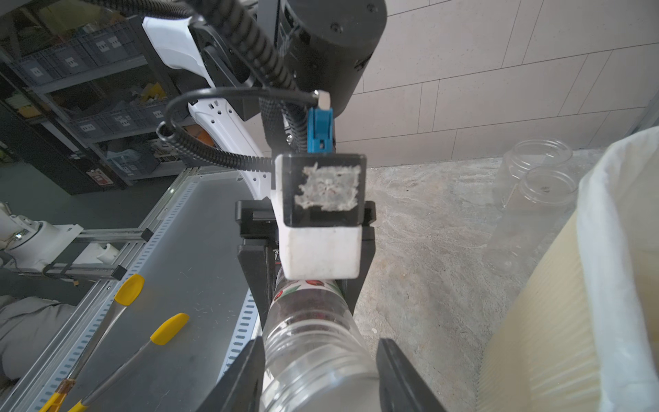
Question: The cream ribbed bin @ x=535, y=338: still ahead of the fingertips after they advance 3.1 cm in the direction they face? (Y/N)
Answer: Y

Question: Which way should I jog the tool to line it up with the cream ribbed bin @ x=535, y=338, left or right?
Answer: right

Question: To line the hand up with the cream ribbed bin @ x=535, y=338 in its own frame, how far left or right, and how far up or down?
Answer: right: 17.0 cm / down: 7.2 cm

